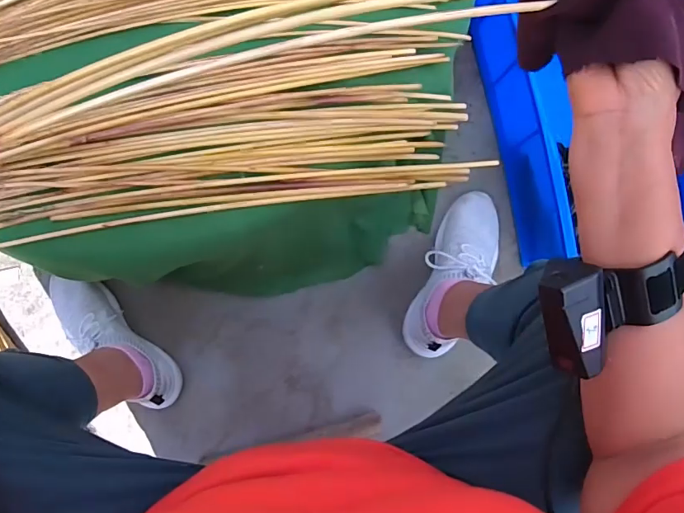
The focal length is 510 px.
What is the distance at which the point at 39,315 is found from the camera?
697 millimetres

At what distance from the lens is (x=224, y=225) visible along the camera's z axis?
0.554 metres

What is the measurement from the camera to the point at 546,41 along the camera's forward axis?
0.273 meters

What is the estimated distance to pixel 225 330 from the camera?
0.739 metres

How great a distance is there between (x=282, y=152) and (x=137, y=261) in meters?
0.209

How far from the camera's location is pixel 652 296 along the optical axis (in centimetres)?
24.0

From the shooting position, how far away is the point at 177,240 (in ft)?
1.791

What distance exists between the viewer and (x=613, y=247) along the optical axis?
252 millimetres

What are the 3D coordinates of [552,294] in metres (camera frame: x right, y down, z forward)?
(0.107, 0.019, 0.243)

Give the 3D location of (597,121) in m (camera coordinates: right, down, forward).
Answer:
(0.139, -0.074, 0.244)

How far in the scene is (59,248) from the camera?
1.711ft

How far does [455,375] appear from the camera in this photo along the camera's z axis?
756 millimetres

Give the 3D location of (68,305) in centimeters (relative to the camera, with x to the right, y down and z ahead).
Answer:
(-39.6, 6.9, 65.7)
